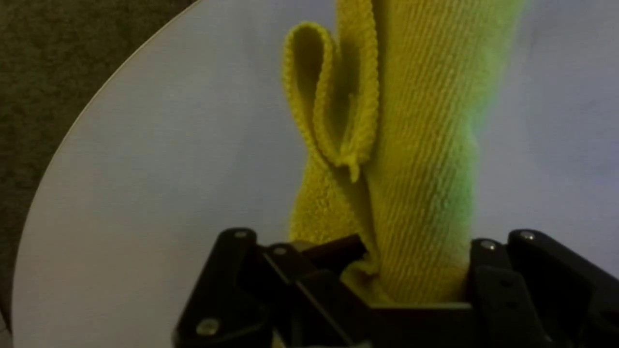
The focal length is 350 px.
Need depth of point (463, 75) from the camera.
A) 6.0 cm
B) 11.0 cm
B) 11.0 cm
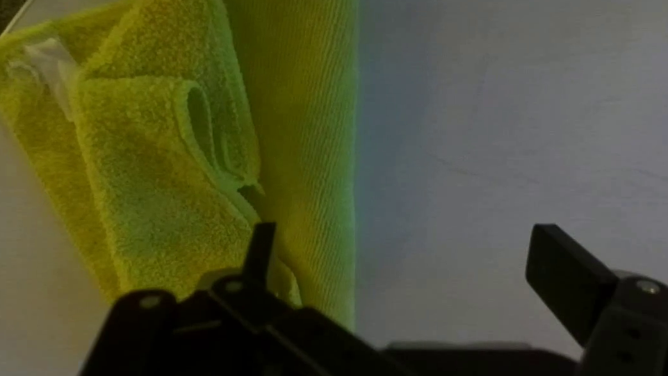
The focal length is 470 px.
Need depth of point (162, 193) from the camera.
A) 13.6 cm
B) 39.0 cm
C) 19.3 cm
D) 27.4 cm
C) 19.3 cm
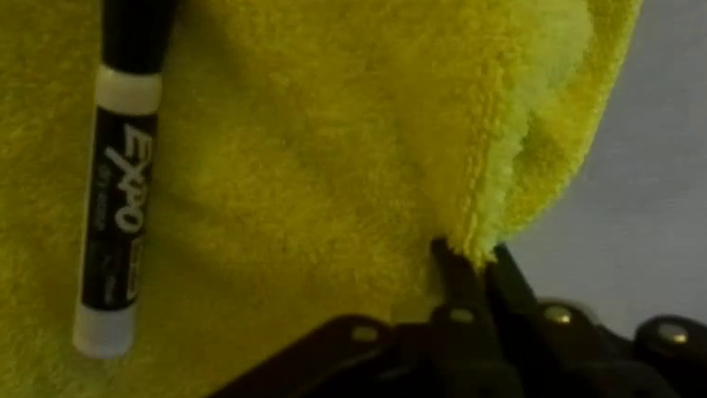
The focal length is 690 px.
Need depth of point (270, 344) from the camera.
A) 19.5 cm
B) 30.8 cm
A) 19.5 cm
